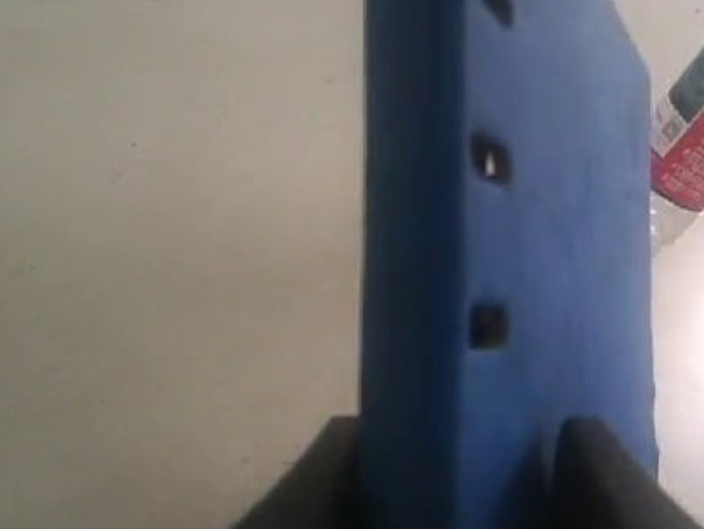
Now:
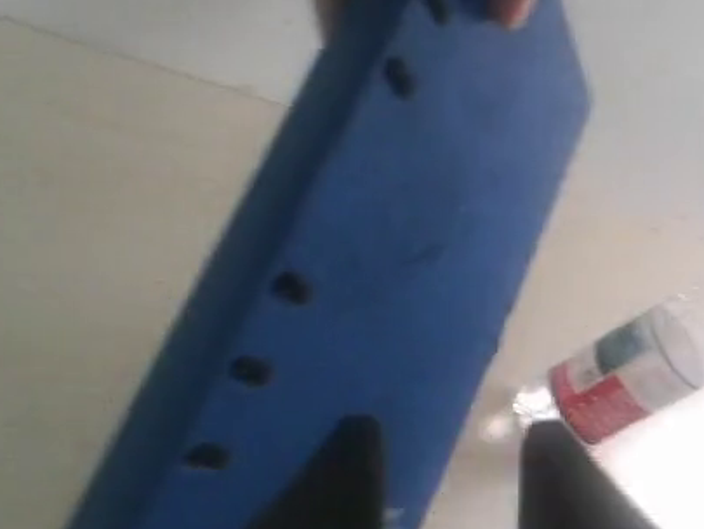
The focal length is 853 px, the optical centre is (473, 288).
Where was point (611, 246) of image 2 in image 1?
[647, 29]
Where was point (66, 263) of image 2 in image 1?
[10, 142]
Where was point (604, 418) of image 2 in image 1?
[702, 171]
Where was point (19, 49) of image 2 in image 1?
out of view
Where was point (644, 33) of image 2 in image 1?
out of view
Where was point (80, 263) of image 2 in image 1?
[28, 140]
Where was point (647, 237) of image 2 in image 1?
[684, 15]
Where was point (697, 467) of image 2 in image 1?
out of view
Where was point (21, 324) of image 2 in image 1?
out of view
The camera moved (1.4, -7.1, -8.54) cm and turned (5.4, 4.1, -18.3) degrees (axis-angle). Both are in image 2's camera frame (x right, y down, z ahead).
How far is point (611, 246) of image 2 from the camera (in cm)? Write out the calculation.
Match in image 1: (647, 29)
Lens distortion: small
Without the rotation = (647, 29) rotated by (-5.4, -4.1, 18.3) degrees = (639, 172)
Shift in y = 172 - 246 = -74 px
Pixels from centre = 172 - 288 = -116 px
Depth = (focal length × move down - pixels from centre × move ahead) / shift = (853 × (-7.1) - (-116) × (-8.54)) / (-74) = (-6056.3 - 990.64) / (-74) = -7046.94 / (-74) = 95.2 cm
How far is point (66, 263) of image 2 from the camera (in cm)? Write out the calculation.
Match in image 1: (10, 142)
Lens distortion: small
Without the rotation = (10, 142) rotated by (-5.4, -4.1, 18.3) degrees = (-2, 68)
Shift in y = 68 - 263 = -195 px
Pixels from centre = 68 - 288 = -220 px
Depth = (focal length × move down - pixels from centre × move ahead) / shift = (853 × (-7.1) - (-220) × (-8.54)) / (-195) = (-6056.3 - 1878.8) / (-195) = -7935.1 / (-195) = 40.7 cm
